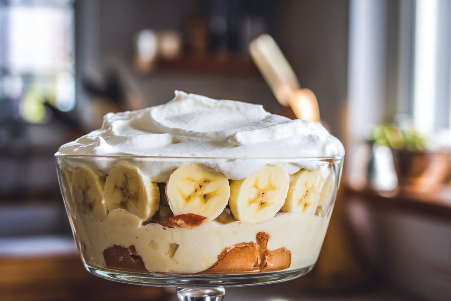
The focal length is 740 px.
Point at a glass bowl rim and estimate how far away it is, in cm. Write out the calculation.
Position in the image: (198, 158)
Edge pixels: (56, 156), (342, 158)
Apparent size = √((342 − 56)² + (158 − 156)²) = 286 px
True size ≈ 18.2 cm
Depth = focal length × true size / apparent size = 740 × 18.2 / 286 = 47.1 cm
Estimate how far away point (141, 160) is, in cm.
44.6
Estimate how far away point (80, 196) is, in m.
0.49
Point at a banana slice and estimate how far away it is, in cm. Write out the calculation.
Position in the image: (197, 190)
Edge pixels: (166, 186), (229, 196)
Apparent size = √((229 − 166)² + (196 − 186)²) = 64 px
True size ≈ 3.9 cm
Depth = focal length × true size / apparent size = 740 × 3.9 / 64 = 45.1 cm
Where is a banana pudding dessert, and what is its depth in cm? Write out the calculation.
Position in the image: (200, 188)
Edge pixels: (62, 192), (337, 183)
Apparent size = √((337 − 62)² + (192 − 183)²) = 275 px
True size ≈ 17.6 cm
Depth = focal length × true size / apparent size = 740 × 17.6 / 275 = 47.4 cm
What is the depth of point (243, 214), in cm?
46.3
